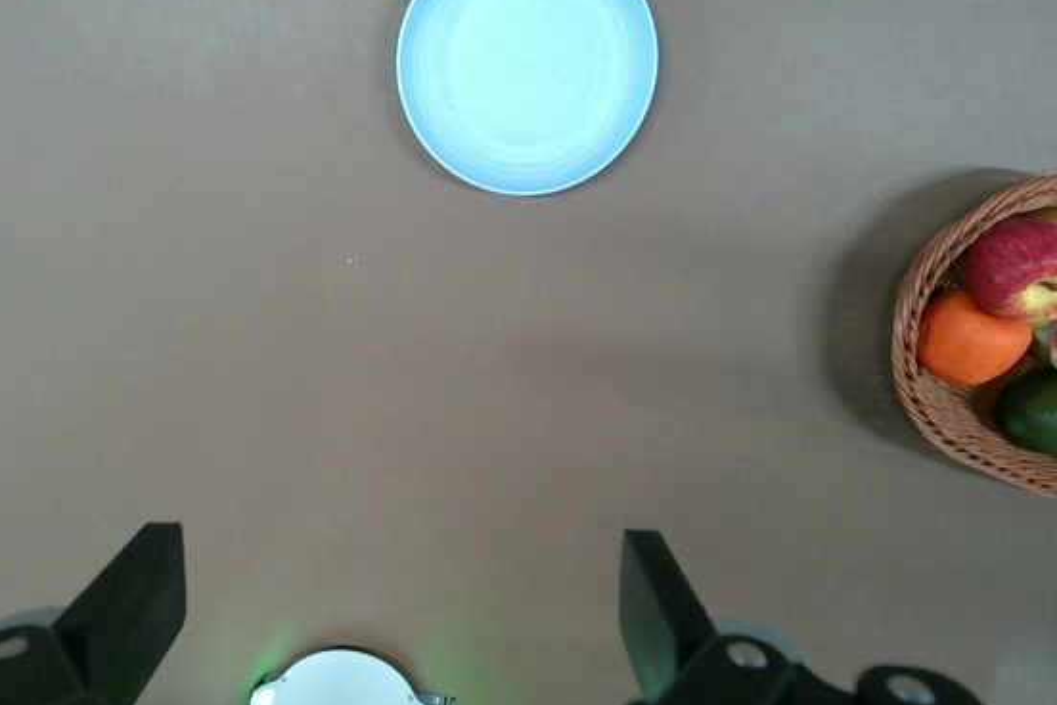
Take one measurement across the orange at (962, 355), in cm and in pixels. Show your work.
Actual span ≈ 6.1 cm
Edge pixels: (949, 382), (985, 312)
Span in the image = √((985 − 949)² + (382 − 312)²) = 79 px
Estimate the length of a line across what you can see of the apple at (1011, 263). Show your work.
Actual span ≈ 7.1 cm
Edge pixels: (1011, 217), (1011, 317)
Span in the image = 317 − 217 = 100 px
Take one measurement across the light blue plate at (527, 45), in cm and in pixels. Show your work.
Actual span ≈ 19.9 cm
Edge pixels: (397, 60), (657, 60)
Span in the image = 657 − 397 = 260 px
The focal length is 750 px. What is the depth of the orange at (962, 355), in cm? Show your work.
Distance = focal length × actual span / span in the image = 750 × 6.1 / 79 = 57.9 cm
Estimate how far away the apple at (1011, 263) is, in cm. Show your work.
Distance = focal length × actual span / span in the image = 750 × 7.1 / 100 = 53.2 cm
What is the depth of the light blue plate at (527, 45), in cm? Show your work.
Distance = focal length × actual span / span in the image = 750 × 19.9 / 260 = 57.4 cm
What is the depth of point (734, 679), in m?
0.10
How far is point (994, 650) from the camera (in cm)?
70.2
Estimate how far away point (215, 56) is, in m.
0.59
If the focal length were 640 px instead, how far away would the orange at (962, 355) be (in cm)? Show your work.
Distance = focal length × actual span / span in the image = 640 × 6.1 / 79 = 49.4 cm
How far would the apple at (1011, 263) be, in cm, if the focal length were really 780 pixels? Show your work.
Distance = focal length × actual span / span in the image = 780 × 7.1 / 100 = 55.4 cm
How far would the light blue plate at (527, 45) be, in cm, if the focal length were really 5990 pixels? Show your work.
Distance = focal length × actual span / span in the image = 5990 × 19.9 / 260 = 458.5 cm
